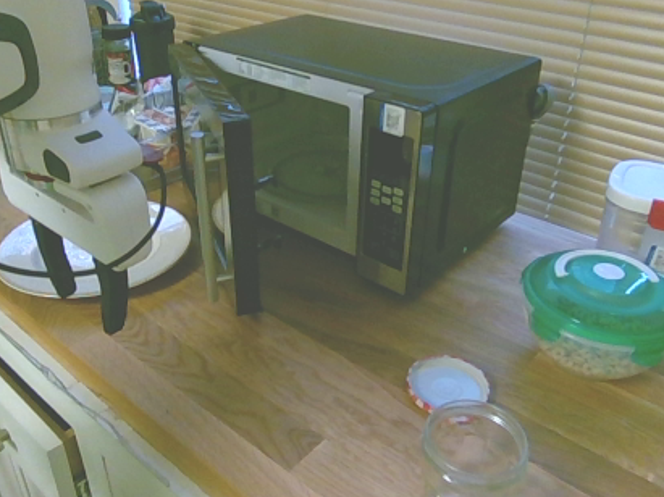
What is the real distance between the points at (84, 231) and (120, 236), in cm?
4.6
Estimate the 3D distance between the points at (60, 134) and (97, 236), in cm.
8.6
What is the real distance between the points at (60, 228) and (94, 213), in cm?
8.8
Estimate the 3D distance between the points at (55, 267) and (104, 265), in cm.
11.3
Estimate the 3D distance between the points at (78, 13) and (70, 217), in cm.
16.8
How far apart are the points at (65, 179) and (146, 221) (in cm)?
7.2
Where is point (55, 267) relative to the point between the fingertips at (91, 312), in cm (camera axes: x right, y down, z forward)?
-3.5, -4.5, -0.2
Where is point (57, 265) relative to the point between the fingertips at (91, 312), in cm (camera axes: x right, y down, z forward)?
-3.3, -4.7, -0.2
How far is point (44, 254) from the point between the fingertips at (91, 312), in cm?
7.4
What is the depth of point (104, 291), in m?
0.582
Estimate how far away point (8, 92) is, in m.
0.452
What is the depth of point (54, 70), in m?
0.491
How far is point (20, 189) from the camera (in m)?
0.606
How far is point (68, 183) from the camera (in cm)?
49.9
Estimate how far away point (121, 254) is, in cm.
52.5
